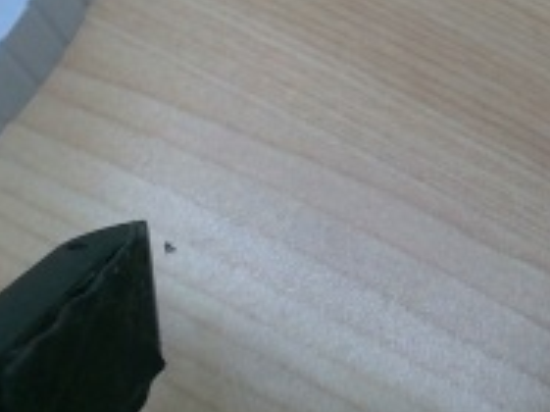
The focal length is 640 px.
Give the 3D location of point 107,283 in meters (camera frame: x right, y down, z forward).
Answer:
(-0.020, 0.009, 0.081)

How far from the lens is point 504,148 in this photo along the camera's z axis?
12.3cm

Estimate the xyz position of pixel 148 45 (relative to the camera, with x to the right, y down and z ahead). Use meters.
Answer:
(-0.026, -0.033, 0.139)

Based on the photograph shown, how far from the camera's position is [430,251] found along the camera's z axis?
0.118 m

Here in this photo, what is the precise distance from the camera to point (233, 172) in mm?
128

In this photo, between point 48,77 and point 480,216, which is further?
point 48,77

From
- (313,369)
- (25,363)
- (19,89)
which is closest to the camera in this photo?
(25,363)

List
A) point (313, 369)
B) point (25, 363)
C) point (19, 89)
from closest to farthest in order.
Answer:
point (25, 363) → point (313, 369) → point (19, 89)

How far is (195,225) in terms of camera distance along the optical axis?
0.125 metres

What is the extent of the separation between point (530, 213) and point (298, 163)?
4.6 cm

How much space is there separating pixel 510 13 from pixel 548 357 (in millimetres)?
74

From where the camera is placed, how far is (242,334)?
0.384 feet

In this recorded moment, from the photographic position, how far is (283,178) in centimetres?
12.6

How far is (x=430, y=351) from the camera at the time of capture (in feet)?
0.367

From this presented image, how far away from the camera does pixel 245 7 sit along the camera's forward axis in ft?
0.460

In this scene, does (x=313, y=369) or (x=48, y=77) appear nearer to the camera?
(x=313, y=369)

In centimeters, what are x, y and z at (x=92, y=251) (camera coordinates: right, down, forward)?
(-2.2, 0.6, 8.5)

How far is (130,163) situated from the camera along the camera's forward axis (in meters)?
0.131

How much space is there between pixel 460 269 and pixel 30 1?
95mm

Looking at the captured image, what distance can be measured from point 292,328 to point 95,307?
0.151 ft

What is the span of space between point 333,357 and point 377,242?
2.3cm

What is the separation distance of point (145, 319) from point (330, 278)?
39 mm
